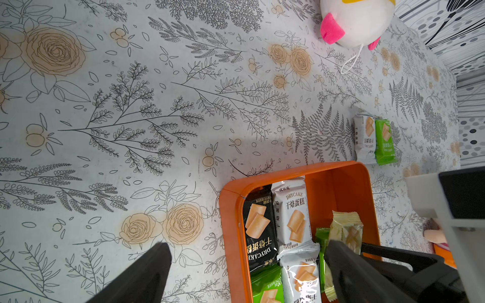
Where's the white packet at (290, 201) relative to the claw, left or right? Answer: right
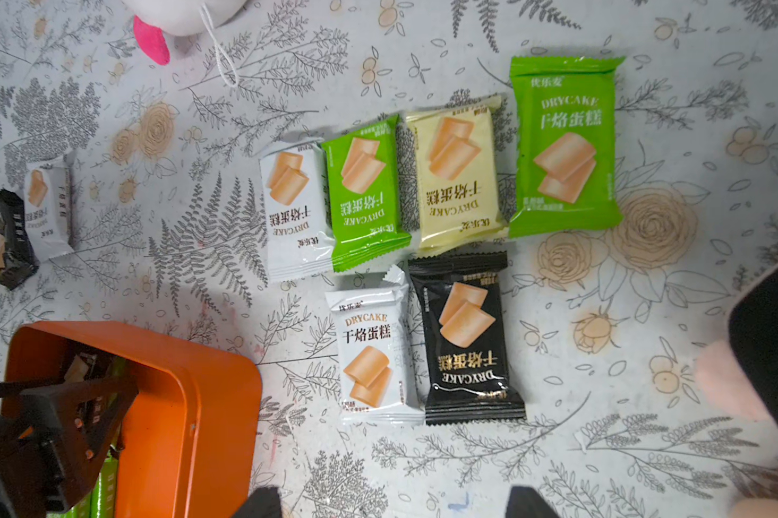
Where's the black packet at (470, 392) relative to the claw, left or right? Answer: right
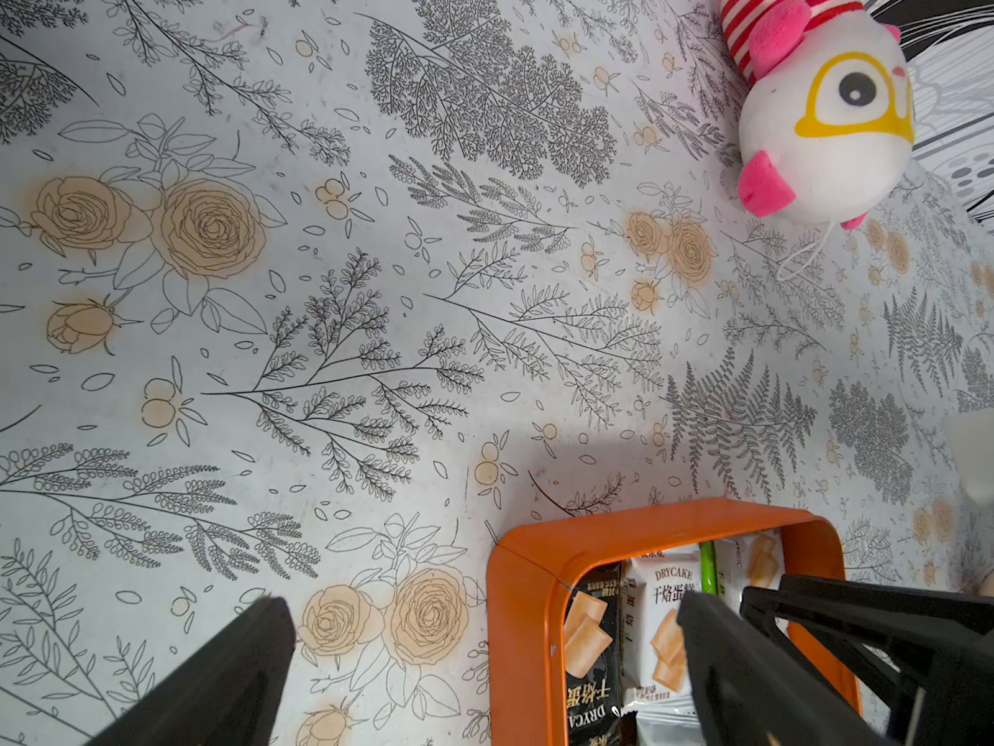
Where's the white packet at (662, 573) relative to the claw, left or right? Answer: right
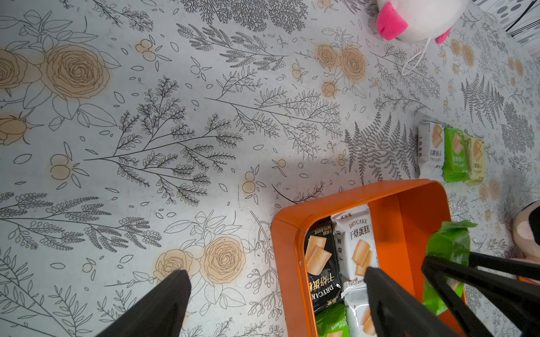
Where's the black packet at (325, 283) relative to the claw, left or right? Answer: right
